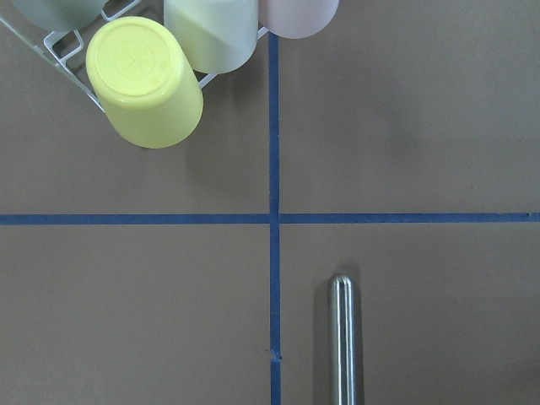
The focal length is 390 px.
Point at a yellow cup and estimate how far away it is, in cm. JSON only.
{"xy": [141, 75], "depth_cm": 23.3}
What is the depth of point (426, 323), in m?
0.40
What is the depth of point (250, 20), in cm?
28.6
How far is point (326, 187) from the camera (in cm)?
39.6
